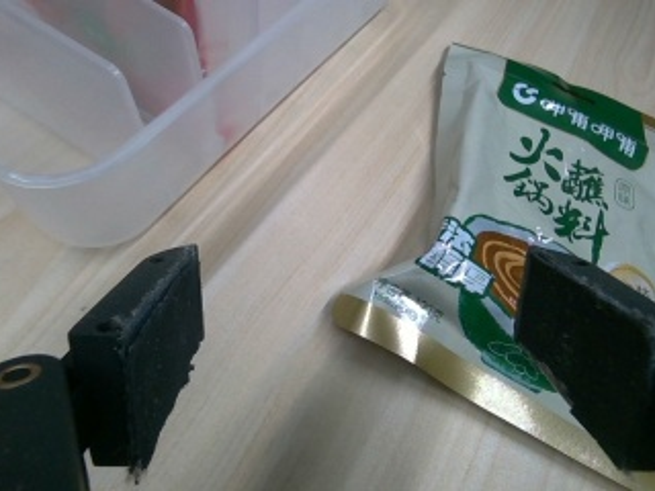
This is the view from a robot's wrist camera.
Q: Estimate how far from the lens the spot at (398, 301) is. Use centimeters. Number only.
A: 14.0
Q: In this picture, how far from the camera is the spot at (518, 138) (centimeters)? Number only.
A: 19.2
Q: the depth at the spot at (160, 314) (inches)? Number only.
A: 2.9
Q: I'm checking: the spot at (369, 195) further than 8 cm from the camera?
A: yep
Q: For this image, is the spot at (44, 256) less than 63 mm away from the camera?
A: nope
